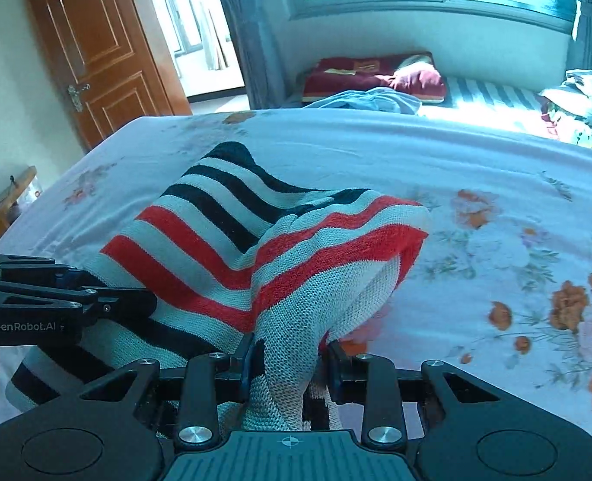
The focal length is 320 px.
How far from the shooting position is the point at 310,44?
1.629 m

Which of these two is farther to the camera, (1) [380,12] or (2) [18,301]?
(1) [380,12]

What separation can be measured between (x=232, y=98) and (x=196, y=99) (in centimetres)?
51.9

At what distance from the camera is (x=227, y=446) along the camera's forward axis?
0.051 meters

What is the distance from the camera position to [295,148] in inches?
17.32

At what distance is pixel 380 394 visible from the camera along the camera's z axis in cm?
7.0

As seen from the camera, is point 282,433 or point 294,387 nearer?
point 282,433

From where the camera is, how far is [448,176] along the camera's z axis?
0.339 meters

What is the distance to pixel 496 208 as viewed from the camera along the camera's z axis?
11.41 inches

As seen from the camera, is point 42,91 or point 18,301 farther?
point 42,91

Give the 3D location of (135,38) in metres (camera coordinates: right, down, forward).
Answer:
(-1.160, -1.516, 1.823)

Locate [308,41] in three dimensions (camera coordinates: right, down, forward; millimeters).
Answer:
(77, -1163, 1621)

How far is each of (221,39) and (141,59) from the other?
1.658 metres

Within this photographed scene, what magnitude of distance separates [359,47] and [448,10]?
0.561 meters

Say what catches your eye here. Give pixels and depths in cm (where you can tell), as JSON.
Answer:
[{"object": "blue cloth", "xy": [369, 97], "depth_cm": 76.5}, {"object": "wooden door", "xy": [97, 47], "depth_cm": 158.6}, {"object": "sweater", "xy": [248, 246]}]

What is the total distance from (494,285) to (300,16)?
187.7cm

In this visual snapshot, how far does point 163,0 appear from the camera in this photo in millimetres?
3028

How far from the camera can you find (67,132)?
1.680m
